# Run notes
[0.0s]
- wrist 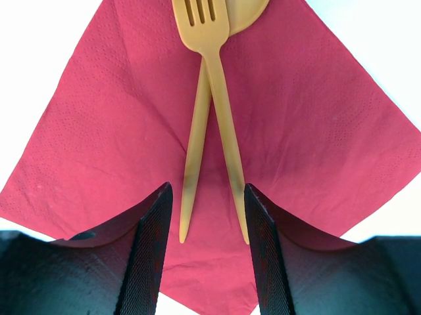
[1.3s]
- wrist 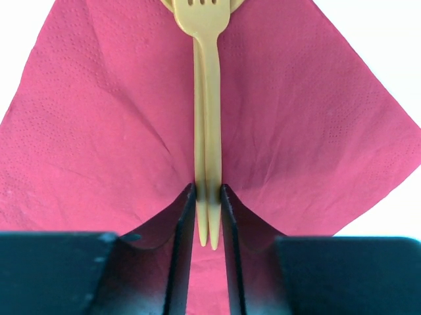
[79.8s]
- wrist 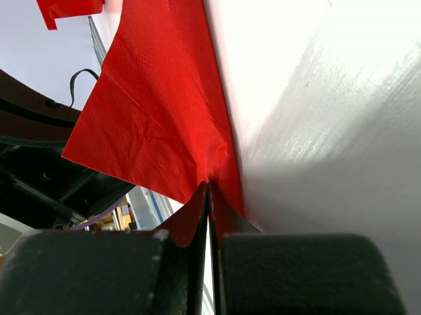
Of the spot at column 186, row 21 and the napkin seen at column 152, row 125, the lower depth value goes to the spot at column 186, row 21.
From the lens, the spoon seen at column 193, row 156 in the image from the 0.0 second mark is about 14.7 cm away.
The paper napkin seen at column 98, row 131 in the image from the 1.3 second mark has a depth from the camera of 12.9 cm.
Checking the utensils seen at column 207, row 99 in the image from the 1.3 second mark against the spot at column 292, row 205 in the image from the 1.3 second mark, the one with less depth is the utensils seen at column 207, row 99 in the image from the 1.3 second mark.
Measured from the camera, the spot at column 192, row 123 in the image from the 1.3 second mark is 13.0 cm away.
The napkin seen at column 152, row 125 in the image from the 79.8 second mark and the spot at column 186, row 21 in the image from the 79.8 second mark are 5.9 cm apart.
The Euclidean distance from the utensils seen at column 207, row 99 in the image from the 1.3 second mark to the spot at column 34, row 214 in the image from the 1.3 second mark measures 12.4 cm.
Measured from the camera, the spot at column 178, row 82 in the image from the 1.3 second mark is 12.0 cm away.
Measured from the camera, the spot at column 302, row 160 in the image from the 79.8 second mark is 8.8 cm away.
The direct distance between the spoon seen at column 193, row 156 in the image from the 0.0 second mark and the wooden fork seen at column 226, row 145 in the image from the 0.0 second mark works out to 2.1 cm.
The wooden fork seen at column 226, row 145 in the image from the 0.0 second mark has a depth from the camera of 13.9 cm.
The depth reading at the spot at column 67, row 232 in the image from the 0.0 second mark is 17.3 cm.
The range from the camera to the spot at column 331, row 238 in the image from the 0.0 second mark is 7.2 cm.
